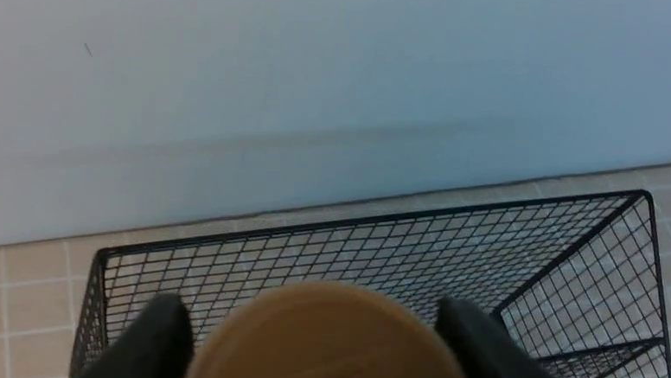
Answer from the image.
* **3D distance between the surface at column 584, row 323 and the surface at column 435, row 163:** 23.2 centimetres
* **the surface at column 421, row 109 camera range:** 61.7 centimetres
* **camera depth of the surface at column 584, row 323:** 78.2 centimetres
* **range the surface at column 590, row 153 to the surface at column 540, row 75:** 17.9 centimetres
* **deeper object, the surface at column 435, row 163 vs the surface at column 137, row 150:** the surface at column 435, row 163
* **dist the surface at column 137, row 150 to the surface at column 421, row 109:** 22.3 centimetres
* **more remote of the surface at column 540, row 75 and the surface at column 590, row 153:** the surface at column 590, row 153
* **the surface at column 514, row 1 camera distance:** 53.1 centimetres
